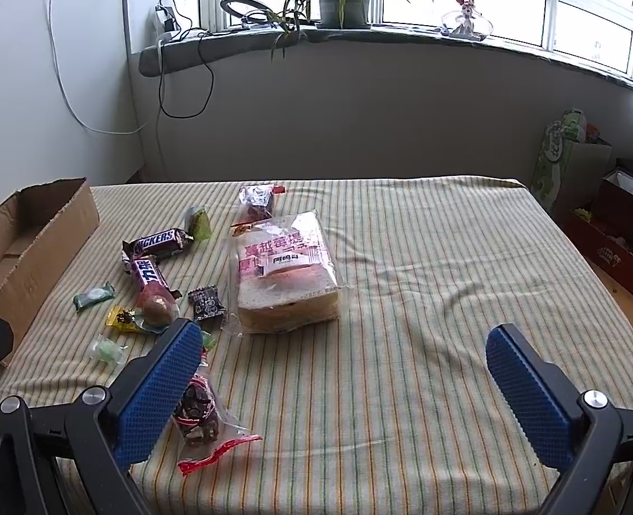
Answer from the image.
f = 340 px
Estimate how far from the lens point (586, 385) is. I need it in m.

0.195 m

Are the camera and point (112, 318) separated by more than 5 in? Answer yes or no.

yes

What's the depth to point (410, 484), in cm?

16.9 cm

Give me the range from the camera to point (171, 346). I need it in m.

0.089 m

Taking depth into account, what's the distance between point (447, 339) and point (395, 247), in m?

0.125 m

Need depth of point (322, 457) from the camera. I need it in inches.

7.4 in

